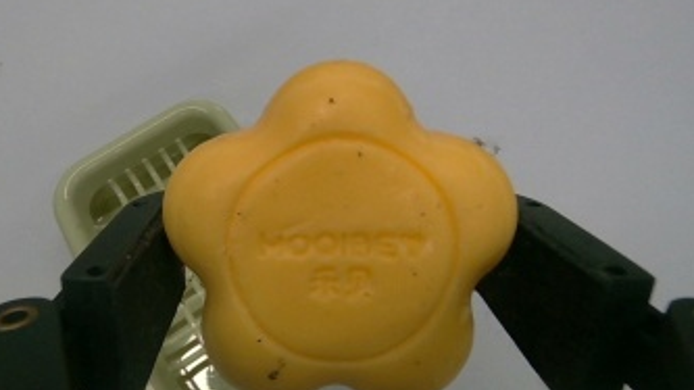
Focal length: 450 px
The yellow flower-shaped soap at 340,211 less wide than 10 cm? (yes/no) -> yes
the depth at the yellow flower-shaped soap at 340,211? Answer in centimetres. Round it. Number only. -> 7
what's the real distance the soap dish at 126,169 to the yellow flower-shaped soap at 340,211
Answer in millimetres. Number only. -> 155
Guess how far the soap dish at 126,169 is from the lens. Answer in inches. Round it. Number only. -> 8
